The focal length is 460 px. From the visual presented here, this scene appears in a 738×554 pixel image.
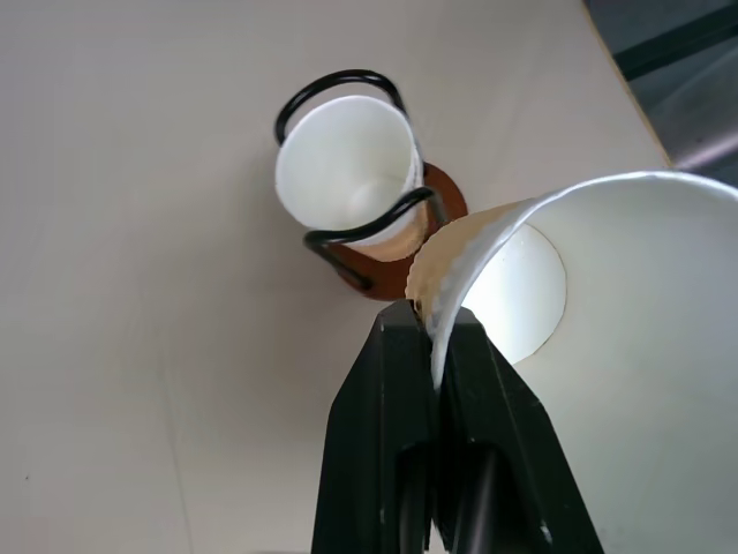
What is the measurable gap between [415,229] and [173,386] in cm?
23.3

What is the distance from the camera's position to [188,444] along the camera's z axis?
0.34 meters

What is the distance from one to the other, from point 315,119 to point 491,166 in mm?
139

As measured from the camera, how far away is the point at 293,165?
0.795 ft

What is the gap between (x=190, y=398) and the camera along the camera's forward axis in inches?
13.72

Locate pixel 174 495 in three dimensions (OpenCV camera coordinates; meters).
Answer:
(-0.149, 0.166, 0.342)

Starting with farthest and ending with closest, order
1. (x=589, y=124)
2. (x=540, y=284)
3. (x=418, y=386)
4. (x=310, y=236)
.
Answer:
(x=589, y=124) → (x=310, y=236) → (x=540, y=284) → (x=418, y=386)

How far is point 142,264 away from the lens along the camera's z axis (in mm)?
376

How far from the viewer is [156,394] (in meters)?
0.36

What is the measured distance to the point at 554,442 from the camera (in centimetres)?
6.1

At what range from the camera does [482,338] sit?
0.07m

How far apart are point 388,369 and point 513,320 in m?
0.10

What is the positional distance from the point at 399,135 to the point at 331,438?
7.84 inches

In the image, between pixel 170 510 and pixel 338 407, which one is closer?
pixel 338 407

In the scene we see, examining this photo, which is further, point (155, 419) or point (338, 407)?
point (155, 419)

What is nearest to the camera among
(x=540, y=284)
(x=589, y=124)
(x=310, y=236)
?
(x=540, y=284)

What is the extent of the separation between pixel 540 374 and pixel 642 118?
23.9cm

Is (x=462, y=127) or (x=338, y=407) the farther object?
(x=462, y=127)

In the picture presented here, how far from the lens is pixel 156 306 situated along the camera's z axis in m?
0.37

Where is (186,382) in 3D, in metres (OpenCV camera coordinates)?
(-0.143, 0.081, 0.351)

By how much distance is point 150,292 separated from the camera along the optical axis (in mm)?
370

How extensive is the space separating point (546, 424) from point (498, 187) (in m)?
0.27

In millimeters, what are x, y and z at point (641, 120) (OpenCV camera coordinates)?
(183, -107, 300)
